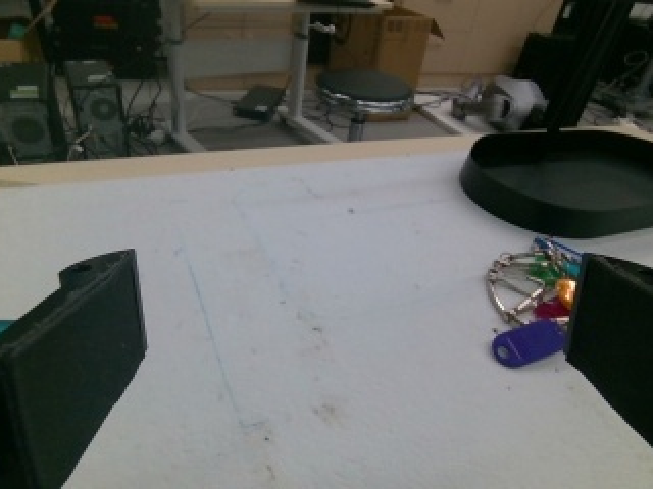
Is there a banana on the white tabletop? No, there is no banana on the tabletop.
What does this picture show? A gripper's two dark fingers are over a white tabletop with a bunch of colourful key tags and a black tray on the right, and a stool, computers and a cardboard box in the background.
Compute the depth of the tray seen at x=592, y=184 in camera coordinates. About 495 millimetres from the camera.
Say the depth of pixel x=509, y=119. I'd estimate 2410 millimetres.
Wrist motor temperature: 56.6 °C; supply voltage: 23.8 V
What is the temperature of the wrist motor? The wrist motor temperature is 56.6 °C.
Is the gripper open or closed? Wide open
